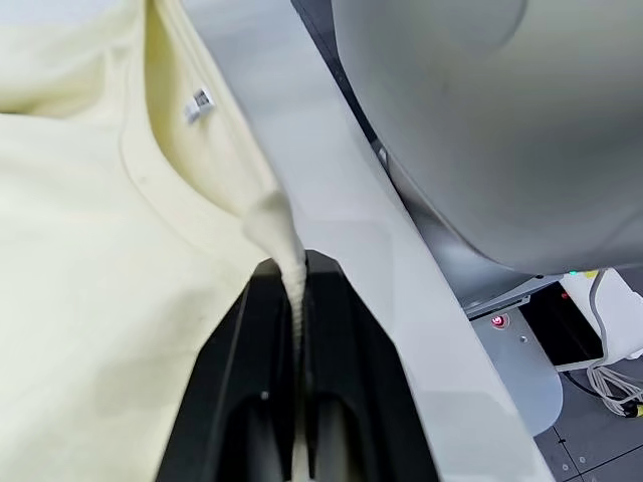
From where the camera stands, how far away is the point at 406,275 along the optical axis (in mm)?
156

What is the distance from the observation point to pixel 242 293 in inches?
2.74

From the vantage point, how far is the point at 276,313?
6.4 centimetres

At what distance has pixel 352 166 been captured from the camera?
0.610 ft

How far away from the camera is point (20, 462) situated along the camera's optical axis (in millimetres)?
113

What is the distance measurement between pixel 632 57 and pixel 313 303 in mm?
91

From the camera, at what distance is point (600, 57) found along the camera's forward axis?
7.1cm

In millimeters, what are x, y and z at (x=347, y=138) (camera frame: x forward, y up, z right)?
(194, 74, 17)

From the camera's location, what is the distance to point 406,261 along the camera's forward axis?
159mm

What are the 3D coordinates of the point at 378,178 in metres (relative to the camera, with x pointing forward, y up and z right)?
(0.181, 0.045, 0.035)

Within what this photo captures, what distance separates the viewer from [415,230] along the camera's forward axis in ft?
0.55
